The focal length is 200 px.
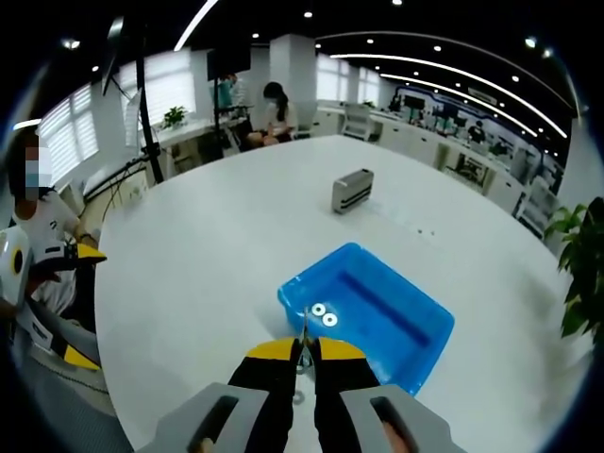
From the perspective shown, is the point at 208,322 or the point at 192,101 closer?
the point at 208,322

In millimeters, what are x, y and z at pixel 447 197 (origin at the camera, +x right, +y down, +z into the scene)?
(445, -137, 493)

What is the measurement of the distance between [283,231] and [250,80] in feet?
14.907

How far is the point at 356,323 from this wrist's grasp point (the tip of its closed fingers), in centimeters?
11.3

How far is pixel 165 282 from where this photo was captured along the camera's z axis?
0.247 meters

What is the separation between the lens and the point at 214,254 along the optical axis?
0.297 metres

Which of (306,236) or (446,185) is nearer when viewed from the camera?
(306,236)

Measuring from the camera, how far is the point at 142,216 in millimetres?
379

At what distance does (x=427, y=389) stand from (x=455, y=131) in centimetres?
544.7

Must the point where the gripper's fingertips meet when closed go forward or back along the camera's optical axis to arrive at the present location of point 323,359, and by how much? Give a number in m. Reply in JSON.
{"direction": "back", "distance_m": 0.047}

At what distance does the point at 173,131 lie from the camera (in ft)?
5.576

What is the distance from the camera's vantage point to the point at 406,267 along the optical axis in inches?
11.23

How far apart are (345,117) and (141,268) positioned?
296.7 cm

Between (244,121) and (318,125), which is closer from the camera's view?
(244,121)

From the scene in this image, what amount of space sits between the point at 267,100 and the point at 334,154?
59.54 inches

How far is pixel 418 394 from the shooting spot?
0.469ft

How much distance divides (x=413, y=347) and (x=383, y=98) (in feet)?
24.252

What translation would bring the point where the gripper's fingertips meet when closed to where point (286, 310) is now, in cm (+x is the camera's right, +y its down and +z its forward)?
(-2.1, 0.5, 6.1)

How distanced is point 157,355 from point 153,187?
22.14 inches

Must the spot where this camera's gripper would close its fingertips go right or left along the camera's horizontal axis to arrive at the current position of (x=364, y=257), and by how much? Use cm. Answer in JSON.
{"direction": "right", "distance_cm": 6.9}

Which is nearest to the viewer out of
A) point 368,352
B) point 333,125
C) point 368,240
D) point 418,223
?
point 368,352

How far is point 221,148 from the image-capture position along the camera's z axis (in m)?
1.742

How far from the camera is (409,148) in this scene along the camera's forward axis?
6.532 feet

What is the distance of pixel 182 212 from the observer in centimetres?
38.5

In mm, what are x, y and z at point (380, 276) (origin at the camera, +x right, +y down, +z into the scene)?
(92, 41, 225)

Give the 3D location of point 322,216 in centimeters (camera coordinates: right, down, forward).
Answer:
(3.5, -4.8, 37.8)

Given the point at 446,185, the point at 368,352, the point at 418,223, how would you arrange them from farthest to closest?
the point at 446,185 → the point at 418,223 → the point at 368,352
